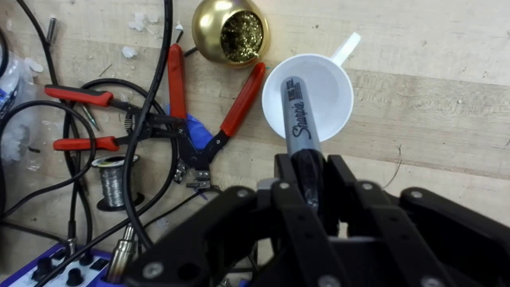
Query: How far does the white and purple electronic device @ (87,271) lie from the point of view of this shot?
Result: About 36.5 cm.
